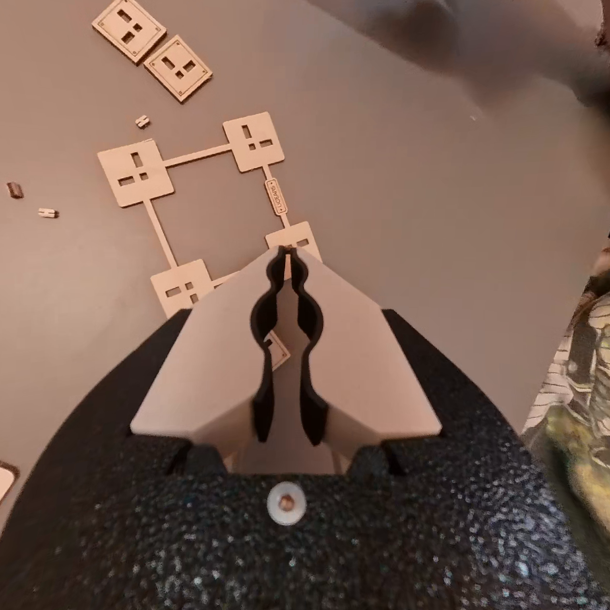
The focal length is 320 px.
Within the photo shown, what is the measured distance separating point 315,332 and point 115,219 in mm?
109

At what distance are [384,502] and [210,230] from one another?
5.39 inches

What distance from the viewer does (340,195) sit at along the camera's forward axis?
0.585 feet

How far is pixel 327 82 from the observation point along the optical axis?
0.170 m

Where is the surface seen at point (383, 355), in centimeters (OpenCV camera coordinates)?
(1.9, 1.2, 8.4)

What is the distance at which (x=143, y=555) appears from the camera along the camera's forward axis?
46 mm

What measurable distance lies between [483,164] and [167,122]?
196mm

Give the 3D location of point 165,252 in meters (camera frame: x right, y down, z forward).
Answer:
(-0.068, -0.026, 0.149)

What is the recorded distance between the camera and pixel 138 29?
13.6 centimetres

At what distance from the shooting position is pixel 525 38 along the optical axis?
217mm

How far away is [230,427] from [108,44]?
175 millimetres

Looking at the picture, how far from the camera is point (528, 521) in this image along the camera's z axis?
5.6 cm

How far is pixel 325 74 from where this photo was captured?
16.9cm

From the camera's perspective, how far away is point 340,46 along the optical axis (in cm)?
17.1

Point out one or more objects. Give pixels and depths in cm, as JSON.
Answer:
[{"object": "grey table", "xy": [424, 191], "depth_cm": 19.8}]
